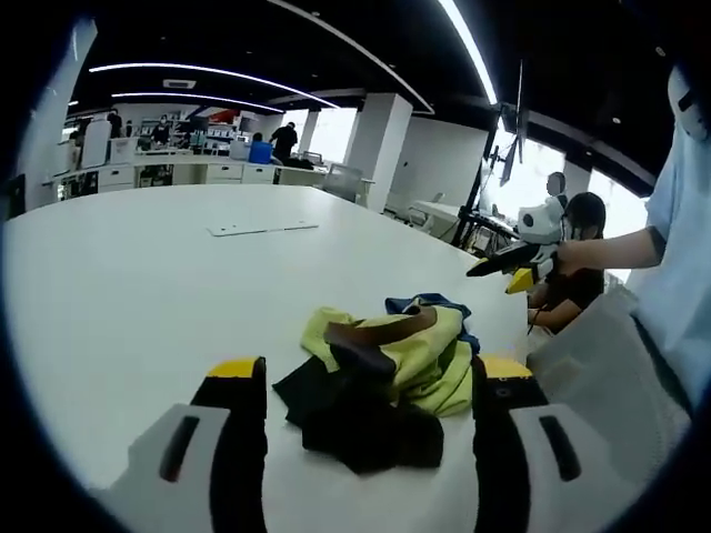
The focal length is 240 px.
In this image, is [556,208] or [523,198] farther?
[523,198]

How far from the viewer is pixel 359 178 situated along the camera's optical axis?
9.708 feet

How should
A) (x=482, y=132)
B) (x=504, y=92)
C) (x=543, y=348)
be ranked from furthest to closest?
1. (x=482, y=132)
2. (x=504, y=92)
3. (x=543, y=348)

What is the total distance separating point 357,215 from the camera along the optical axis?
86.5 cm

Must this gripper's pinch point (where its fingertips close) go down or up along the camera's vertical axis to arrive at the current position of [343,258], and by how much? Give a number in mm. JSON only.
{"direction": "up", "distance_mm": 56}

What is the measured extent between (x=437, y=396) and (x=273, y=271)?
11.57 inches

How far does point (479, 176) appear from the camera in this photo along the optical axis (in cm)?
94.2

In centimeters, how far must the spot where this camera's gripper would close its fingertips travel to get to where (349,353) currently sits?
3.1

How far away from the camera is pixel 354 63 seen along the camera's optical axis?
295.7 centimetres

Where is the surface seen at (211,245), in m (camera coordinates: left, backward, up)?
(0.286, -0.365, 0.028)

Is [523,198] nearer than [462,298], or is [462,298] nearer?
[462,298]

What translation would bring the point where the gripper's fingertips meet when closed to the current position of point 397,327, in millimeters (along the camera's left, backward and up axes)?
(-31, -83, -10)

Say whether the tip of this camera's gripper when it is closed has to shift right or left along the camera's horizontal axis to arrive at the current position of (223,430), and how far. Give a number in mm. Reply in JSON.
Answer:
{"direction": "left", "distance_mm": 43}

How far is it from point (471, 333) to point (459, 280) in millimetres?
225

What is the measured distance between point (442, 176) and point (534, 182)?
2001 millimetres

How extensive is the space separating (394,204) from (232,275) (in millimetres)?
5220

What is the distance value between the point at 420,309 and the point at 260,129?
23.859 ft

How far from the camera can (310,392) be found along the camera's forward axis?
0.575 feet

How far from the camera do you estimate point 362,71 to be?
10.525 ft

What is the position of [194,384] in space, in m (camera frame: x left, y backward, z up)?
(0.148, -0.140, -0.107)

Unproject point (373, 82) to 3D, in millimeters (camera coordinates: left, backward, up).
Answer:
(-150, -3615, 3490)

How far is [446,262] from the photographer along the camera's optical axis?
0.641 m

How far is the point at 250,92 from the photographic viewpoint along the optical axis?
15.145 ft

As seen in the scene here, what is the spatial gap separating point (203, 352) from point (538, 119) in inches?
188.90

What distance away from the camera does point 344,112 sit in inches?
198.90

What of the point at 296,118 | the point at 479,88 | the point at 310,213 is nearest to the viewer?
the point at 310,213

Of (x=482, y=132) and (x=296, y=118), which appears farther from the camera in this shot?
(x=296, y=118)
